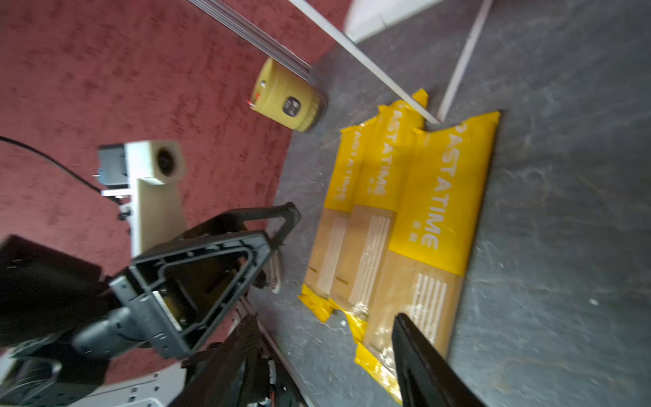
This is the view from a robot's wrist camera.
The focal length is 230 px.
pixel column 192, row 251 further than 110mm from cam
Yep
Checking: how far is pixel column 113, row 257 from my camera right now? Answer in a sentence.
It's about 547mm away.
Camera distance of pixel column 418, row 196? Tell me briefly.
Close to 255mm.
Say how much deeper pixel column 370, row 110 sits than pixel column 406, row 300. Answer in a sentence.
It's 184mm deeper.
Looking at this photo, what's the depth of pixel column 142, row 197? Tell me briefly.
166mm from the camera.
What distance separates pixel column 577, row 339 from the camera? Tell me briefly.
About 154mm.
